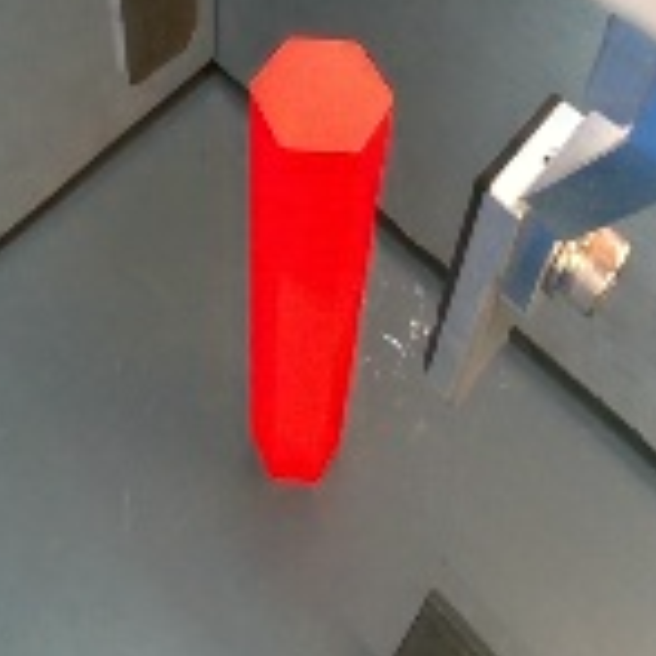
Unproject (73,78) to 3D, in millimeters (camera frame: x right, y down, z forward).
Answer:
(-139, -103, 369)

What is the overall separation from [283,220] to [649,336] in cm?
19.5

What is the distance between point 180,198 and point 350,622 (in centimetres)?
19.3

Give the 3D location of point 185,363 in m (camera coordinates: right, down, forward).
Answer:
(-0.069, 0.013, 0.333)

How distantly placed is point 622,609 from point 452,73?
199 millimetres

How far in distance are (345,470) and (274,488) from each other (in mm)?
33

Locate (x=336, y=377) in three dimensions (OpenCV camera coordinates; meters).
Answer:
(0.003, 0.014, 0.262)

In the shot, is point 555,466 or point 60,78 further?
point 60,78

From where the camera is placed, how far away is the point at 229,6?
41.8cm

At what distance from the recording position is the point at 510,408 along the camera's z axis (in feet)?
1.113

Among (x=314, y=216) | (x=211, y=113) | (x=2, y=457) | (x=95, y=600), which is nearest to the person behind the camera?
(x=314, y=216)

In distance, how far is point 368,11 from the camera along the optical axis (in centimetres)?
37.7

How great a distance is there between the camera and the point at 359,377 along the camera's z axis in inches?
13.33

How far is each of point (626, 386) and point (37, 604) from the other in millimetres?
264

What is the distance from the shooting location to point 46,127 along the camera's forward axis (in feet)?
1.184

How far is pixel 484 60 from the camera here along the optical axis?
13.86 inches

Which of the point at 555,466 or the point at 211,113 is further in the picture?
the point at 211,113

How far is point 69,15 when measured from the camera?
0.364m

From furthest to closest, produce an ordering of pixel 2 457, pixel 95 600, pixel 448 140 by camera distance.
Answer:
pixel 448 140 → pixel 2 457 → pixel 95 600

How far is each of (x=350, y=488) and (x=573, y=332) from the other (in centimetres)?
11.8

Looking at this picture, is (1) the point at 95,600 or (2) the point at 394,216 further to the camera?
(2) the point at 394,216

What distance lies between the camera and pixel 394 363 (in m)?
0.344

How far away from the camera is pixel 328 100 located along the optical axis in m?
0.200
